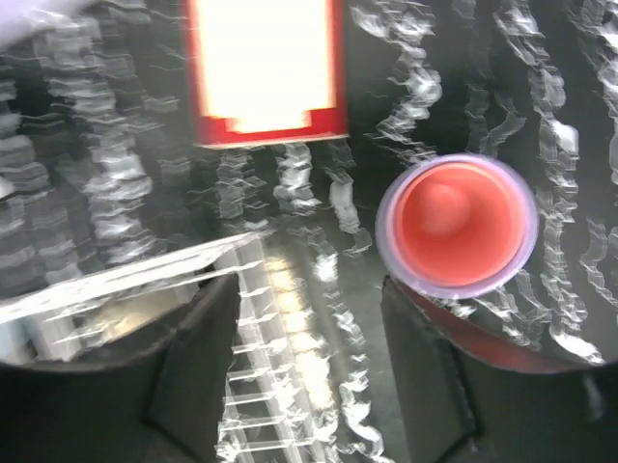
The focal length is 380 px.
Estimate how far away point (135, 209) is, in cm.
43.2
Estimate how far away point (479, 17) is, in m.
0.325
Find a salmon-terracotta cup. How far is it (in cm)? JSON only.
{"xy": [458, 222], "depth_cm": 34.5}
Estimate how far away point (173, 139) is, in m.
0.409
